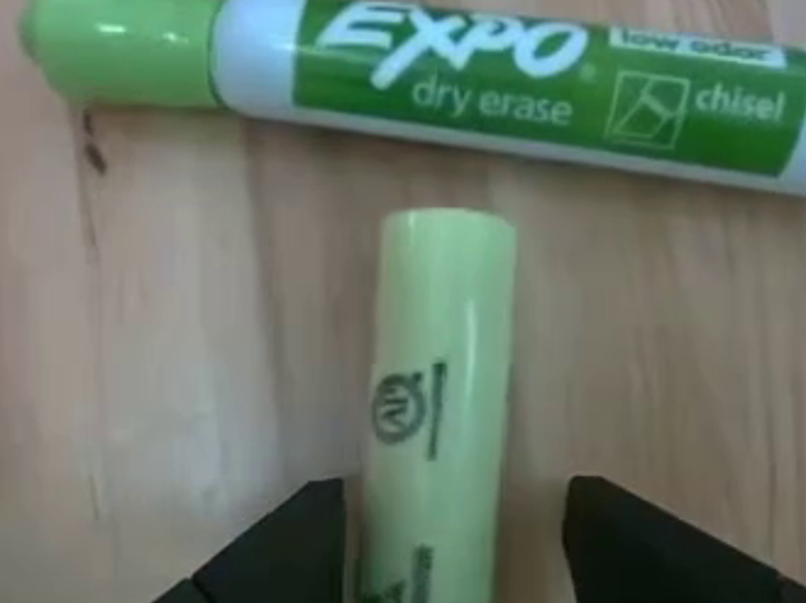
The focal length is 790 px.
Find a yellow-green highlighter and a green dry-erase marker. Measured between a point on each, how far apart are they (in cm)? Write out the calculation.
Yellow-green highlighter: at (438, 399), depth ≈ 9.6 cm
Green dry-erase marker: at (497, 84), depth ≈ 9.9 cm
Offset in the image plane ≈ 4.0 cm
Depth offset = 9.9 - 9.6 = 0.3 cm
Total distance = sqrt(offset in the image plane^2 + depth offset^2) = sqrt(4.0^2 + 0.3^2) = 4.0 cm
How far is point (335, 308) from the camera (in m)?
0.115
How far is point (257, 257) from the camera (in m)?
0.116
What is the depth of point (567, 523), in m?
0.106
